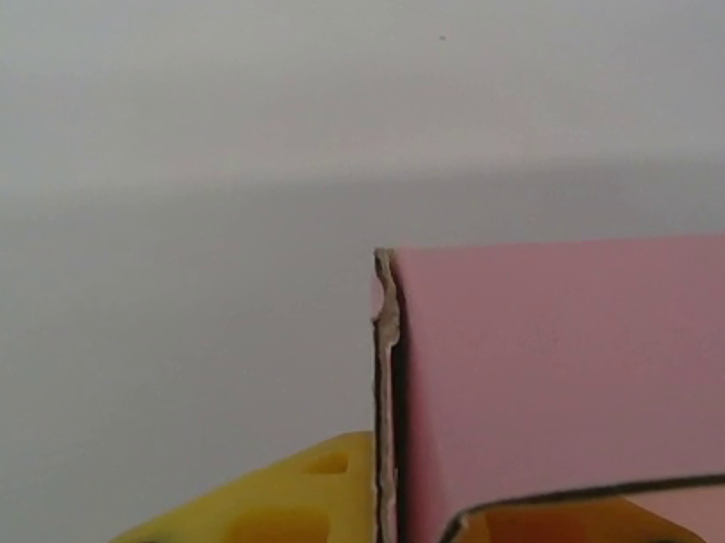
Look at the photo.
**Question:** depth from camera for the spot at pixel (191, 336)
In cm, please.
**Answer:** 23.1

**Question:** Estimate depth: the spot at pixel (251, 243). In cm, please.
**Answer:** 25.3

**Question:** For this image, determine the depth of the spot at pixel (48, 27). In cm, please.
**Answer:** 28.5

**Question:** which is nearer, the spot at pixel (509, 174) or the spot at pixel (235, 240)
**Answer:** spot at pixel (235, 240)

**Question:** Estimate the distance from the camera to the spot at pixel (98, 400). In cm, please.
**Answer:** 21.6

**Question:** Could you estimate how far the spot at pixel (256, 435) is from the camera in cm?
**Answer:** 22.0

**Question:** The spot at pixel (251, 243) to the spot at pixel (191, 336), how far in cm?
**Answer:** 4.1

